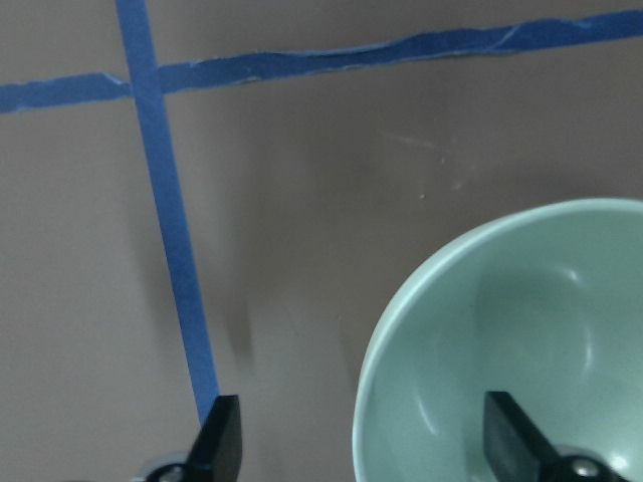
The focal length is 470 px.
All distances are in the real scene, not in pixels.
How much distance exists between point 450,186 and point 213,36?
0.10 metres

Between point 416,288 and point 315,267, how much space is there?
0.05 meters

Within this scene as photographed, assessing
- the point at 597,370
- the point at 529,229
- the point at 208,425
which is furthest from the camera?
the point at 597,370

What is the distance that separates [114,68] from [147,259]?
0.07m

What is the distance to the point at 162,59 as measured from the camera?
16.3cm

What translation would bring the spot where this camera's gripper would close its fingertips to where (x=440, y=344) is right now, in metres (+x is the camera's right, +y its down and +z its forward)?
(0.031, -0.019, 0.016)

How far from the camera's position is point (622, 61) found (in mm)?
174

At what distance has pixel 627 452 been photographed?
0.564 feet

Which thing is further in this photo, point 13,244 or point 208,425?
point 13,244

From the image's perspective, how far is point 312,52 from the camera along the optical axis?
166 millimetres

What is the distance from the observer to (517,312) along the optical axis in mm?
176

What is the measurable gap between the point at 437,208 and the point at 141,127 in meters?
0.11

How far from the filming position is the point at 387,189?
0.17 metres

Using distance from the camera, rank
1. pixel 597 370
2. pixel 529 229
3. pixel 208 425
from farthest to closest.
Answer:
pixel 597 370
pixel 529 229
pixel 208 425

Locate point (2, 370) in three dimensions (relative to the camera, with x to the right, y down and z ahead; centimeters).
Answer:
(-12.3, 4.9, 17.7)

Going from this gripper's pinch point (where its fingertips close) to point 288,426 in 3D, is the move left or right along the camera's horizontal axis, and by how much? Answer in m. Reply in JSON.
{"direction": "left", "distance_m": 0.027}

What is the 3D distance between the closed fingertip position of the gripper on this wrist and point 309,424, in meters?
0.04

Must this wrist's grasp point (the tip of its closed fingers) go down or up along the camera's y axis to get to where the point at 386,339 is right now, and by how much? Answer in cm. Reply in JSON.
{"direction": "up", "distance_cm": 2.9}

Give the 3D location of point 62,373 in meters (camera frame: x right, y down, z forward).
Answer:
(-0.101, 0.050, 0.179)

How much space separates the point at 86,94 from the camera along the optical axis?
0.536ft

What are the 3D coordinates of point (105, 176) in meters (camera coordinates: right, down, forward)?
(-0.079, -0.024, 0.168)

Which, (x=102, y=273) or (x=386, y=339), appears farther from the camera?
(x=102, y=273)

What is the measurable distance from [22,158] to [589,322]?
216 millimetres

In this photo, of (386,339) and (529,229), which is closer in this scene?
(386,339)

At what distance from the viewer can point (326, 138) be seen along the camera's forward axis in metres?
0.17

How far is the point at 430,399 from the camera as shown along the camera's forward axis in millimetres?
177

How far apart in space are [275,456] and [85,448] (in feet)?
0.25
